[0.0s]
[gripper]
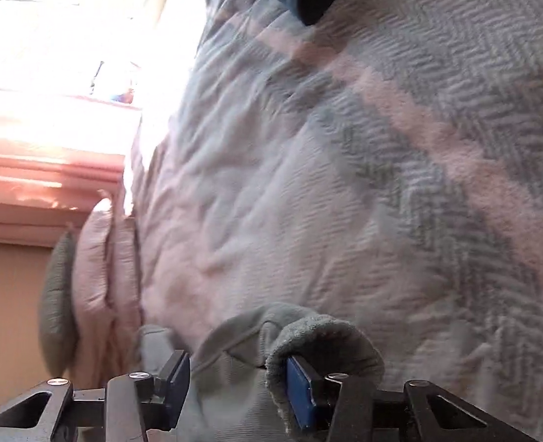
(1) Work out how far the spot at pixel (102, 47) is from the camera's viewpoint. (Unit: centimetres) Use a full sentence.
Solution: Relative to the camera, the spot at pixel (102, 47) sits at a depth of 207.2 cm.
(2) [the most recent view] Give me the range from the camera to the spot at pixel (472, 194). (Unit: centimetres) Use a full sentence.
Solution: The distance between the lens and the spot at pixel (472, 194) is 14.5 cm.
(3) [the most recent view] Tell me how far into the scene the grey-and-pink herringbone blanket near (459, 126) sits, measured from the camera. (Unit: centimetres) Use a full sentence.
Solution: The distance between the lens and the grey-and-pink herringbone blanket near (459, 126) is 15.3 cm.
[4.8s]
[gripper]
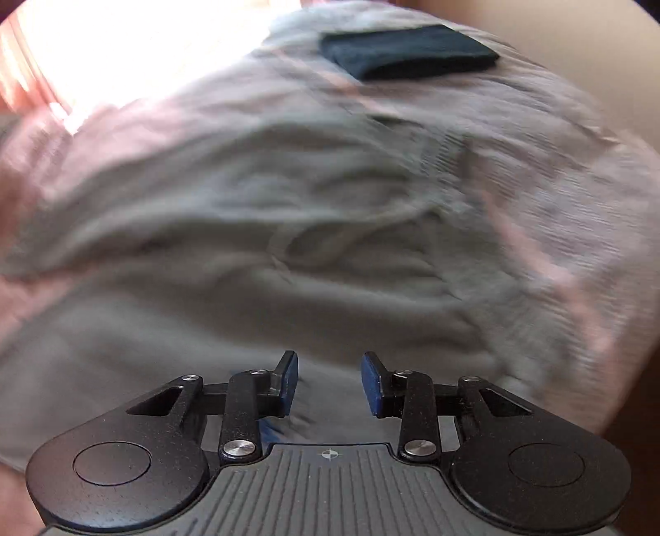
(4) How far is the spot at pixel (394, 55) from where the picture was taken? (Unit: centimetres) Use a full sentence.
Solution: The scene depth at the spot at pixel (394, 55) is 42.3 cm.
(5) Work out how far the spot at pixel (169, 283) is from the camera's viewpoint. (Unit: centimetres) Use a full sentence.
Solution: The spot at pixel (169, 283) appears at a camera distance of 23.8 cm.
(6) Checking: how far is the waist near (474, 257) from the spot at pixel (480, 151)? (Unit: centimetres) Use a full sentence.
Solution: Going straight from the waist near (474, 257) to the spot at pixel (480, 151) covers 17.5 cm.
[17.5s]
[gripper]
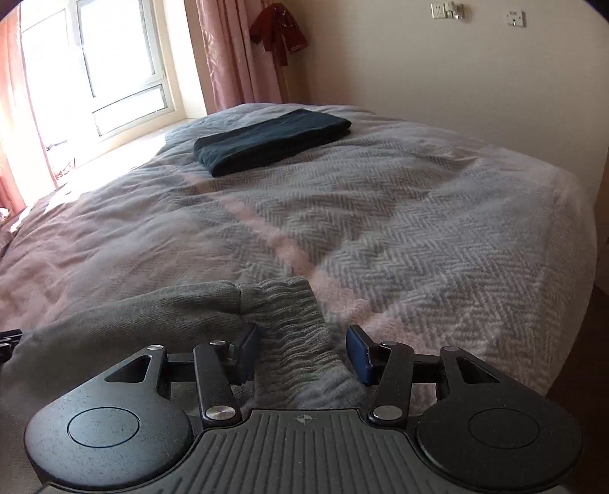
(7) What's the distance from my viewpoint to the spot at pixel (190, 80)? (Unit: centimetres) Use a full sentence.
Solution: Looking through the camera, the spot at pixel (190, 80) is about 170.4 cm away.
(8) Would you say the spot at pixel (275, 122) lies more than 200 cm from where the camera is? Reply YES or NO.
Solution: NO
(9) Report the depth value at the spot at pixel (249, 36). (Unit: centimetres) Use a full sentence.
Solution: The estimated depth of the spot at pixel (249, 36) from the camera is 145.7 cm.
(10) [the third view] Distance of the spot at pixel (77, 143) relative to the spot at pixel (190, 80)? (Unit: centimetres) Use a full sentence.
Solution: Measured in 3D, the distance from the spot at pixel (190, 80) to the spot at pixel (77, 143) is 111.8 cm.
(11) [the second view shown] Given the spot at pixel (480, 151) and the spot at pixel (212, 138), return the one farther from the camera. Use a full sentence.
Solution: Of the spot at pixel (480, 151) and the spot at pixel (212, 138), the camera is farther from the spot at pixel (212, 138).
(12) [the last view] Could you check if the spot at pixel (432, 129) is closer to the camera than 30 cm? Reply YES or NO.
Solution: NO
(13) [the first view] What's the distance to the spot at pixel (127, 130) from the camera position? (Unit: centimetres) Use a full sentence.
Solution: The spot at pixel (127, 130) has a depth from the camera of 173.1 cm.
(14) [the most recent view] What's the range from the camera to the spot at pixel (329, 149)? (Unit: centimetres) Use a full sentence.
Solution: The image puts the spot at pixel (329, 149) at a depth of 50.6 cm.
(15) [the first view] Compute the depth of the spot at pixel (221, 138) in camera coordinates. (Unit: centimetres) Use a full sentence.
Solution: Looking through the camera, the spot at pixel (221, 138) is about 46.8 cm away.
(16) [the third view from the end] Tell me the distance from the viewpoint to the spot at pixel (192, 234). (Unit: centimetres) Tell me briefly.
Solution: The spot at pixel (192, 234) sits 54.2 cm from the camera.
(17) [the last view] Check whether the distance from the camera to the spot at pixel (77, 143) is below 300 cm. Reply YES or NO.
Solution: YES
